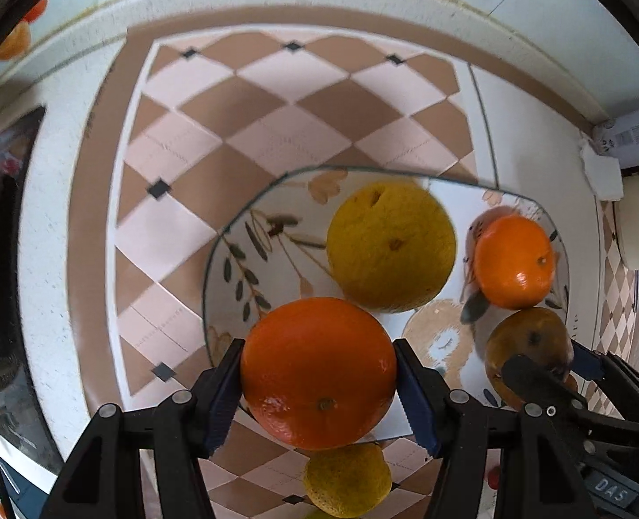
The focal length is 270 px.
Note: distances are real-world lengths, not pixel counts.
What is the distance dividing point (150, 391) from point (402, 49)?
328mm

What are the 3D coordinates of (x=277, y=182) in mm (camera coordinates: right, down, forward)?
(-21, -38, 130)

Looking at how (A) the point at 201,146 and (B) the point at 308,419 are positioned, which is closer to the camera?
(B) the point at 308,419

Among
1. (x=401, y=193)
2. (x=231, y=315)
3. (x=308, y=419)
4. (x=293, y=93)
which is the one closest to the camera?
(x=308, y=419)

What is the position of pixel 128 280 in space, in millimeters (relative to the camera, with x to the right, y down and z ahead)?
(-124, 12, 143)

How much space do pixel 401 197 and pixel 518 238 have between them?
3.42 inches

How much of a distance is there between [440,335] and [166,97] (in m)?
0.25

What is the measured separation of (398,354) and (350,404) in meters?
0.03

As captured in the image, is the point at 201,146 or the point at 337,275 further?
the point at 201,146

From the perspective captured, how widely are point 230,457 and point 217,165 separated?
0.658 ft

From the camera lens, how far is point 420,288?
104 mm

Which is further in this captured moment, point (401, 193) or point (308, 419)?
point (401, 193)

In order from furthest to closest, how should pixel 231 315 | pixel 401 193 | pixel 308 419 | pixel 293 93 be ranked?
pixel 293 93
pixel 231 315
pixel 401 193
pixel 308 419

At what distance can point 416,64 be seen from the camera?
17.3 centimetres

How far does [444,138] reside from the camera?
17.3cm

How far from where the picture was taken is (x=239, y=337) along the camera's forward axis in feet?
0.44

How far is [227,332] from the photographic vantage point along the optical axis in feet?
0.43

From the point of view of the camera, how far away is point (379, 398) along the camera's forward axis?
0.289ft

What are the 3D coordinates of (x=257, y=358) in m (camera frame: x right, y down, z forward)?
(-0.022, 0.034, 0.088)

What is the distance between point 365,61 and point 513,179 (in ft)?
0.51

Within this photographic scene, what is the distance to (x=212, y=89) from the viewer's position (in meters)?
0.15

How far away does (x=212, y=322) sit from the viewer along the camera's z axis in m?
0.12

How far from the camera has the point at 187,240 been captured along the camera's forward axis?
0.490ft
